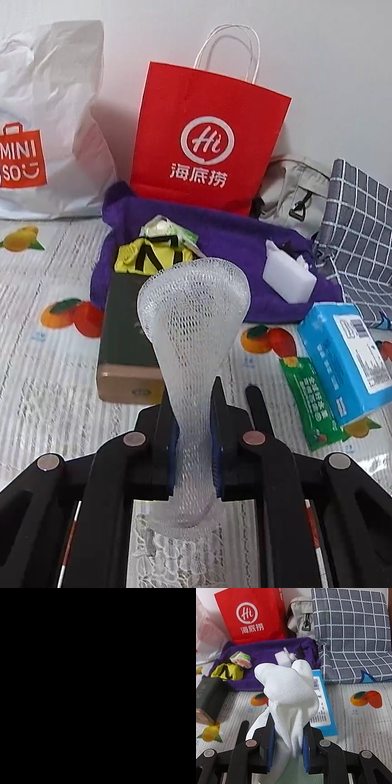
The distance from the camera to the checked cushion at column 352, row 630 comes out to 0.381 m.
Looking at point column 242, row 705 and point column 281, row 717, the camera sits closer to point column 281, row 717.
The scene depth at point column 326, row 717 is 0.223 m.
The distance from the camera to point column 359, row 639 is 0.389 m.
